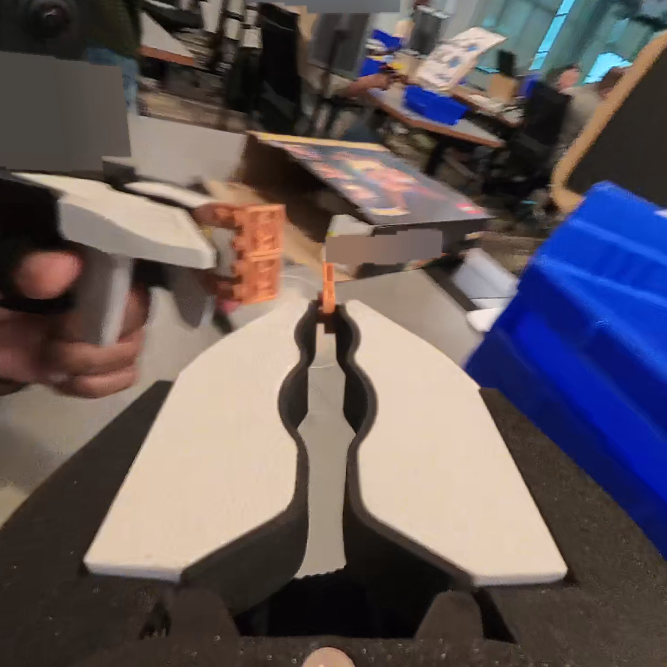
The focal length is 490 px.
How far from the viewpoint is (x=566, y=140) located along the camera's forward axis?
3643 millimetres

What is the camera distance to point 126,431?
8.3 cm

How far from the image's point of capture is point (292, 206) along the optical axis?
28.12 inches

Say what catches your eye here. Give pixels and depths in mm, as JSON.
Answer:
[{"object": "studded orange assembly", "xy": [260, 252], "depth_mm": 164}, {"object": "lego box", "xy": [371, 182], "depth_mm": 675}]

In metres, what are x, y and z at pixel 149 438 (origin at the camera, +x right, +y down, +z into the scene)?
(-0.031, 0.018, 0.082)

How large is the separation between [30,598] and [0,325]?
216mm

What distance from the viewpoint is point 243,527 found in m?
0.068

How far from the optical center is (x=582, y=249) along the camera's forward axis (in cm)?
30.7

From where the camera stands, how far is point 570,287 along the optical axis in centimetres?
27.8

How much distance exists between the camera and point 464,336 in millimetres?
580

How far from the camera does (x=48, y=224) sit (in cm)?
17.3

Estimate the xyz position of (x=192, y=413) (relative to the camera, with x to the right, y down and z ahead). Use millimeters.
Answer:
(-25, 14, 87)
